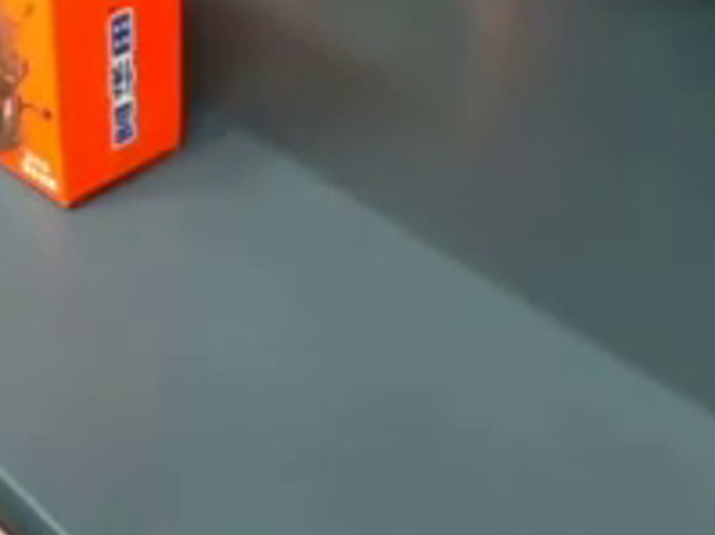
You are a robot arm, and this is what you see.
**Question:** Let me know the depth of the grey shelf board at 429,411. Give it in inches. Format: JSON
**Answer:** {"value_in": 10.8}

**Question:** What's the distance from my viewpoint to the point at 501,271 (inches)? Format: JSON
**Answer:** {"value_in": 12.3}

**Question:** How far off is the point at 59,486 from the grey shelf board at 429,411 (inches)? Format: JSON
**Answer:** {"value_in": 3.4}

**Question:** Compare the depth of the point at 310,181 and the point at 691,389; which is closer to the camera? Format: JSON
**Answer:** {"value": "point at 691,389"}

